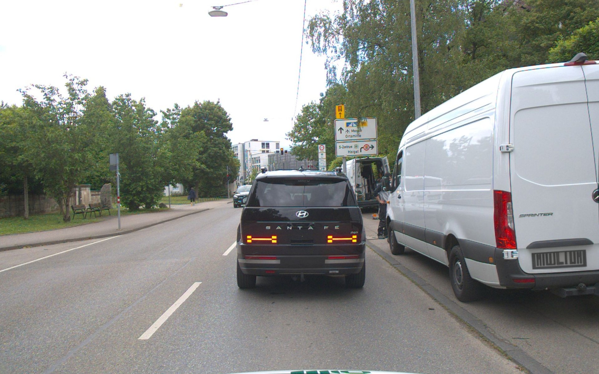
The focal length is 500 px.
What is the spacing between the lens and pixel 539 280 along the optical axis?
4965 mm

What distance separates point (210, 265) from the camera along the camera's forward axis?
9.75 meters

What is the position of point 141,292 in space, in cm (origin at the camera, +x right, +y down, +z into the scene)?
(-237, 151, 735)

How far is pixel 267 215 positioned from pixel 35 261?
8.38 metres

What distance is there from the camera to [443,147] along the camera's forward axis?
282 inches

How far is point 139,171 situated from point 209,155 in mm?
26412

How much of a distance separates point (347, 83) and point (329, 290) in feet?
67.8

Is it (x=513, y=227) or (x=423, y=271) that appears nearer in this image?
(x=513, y=227)

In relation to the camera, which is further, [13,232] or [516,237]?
[13,232]

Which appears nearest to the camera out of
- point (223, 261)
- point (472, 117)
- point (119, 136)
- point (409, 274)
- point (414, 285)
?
point (472, 117)

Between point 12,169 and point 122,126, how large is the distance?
7.17 metres

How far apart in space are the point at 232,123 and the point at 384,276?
53819mm

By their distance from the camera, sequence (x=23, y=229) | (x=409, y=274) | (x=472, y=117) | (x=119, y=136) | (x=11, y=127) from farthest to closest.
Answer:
(x=119, y=136) → (x=11, y=127) → (x=23, y=229) → (x=409, y=274) → (x=472, y=117)

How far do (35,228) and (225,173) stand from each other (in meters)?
42.0

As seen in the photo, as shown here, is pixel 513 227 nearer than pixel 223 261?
Yes

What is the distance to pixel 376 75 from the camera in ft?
71.5

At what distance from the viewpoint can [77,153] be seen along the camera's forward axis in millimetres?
23027

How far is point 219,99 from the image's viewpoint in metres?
62.7

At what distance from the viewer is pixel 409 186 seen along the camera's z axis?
9.21 m

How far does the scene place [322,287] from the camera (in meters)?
7.03

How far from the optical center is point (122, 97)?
32.4 m

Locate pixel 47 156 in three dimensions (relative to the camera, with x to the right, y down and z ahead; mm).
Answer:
(-12302, -1246, 24122)

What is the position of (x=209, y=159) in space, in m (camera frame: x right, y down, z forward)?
(-11.09, -2.76, 58.92)
